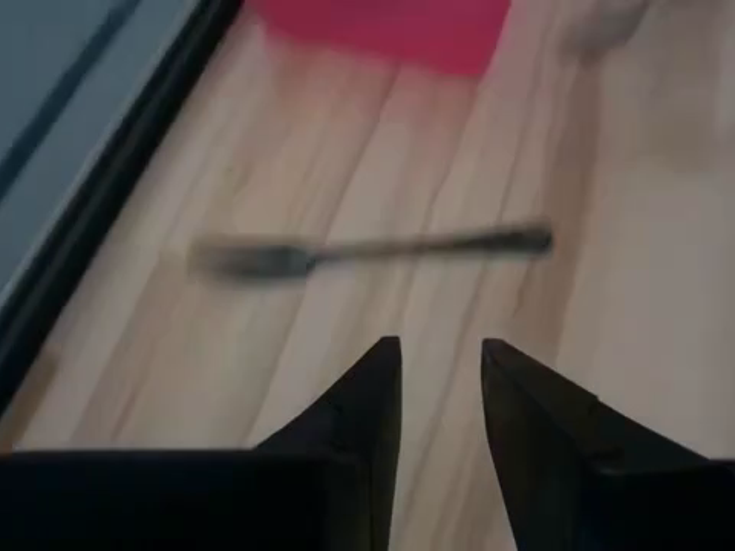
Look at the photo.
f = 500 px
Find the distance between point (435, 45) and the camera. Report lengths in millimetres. It's 344 mm away.
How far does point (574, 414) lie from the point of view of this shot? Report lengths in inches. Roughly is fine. Estimated at 3 in.
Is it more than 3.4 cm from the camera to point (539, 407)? yes
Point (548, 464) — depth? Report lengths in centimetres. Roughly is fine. 7 cm, roughly.
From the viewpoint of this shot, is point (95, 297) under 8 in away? no
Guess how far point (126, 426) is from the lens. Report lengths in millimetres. That's 270 mm.
